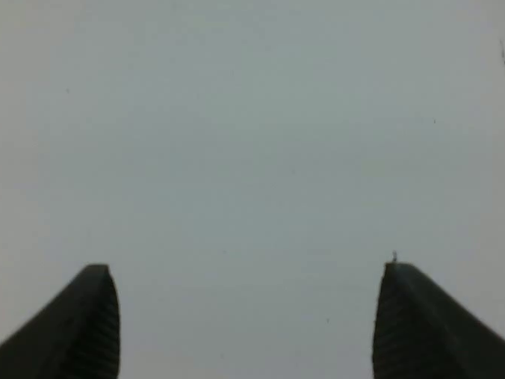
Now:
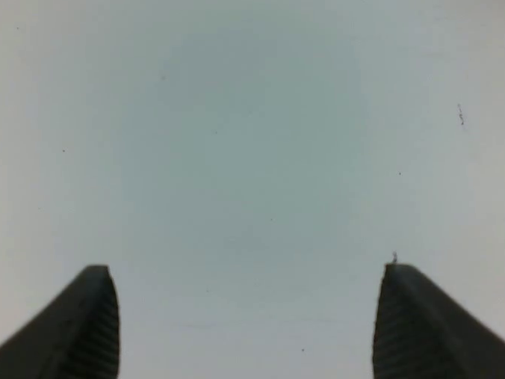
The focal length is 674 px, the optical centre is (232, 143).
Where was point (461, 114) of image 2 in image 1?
[504, 47]
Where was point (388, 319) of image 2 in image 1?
on the gripper
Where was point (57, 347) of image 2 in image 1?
on the gripper
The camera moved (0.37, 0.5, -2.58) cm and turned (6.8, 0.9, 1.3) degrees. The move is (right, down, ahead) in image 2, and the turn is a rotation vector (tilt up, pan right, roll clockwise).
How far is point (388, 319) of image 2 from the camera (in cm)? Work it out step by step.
Match in image 1: it moves with the camera, so can't triangulate
Depth ≈ 10.9 cm
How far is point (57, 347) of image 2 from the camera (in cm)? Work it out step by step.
Match in image 1: it moves with the camera, so can't triangulate
Depth ≈ 8.7 cm
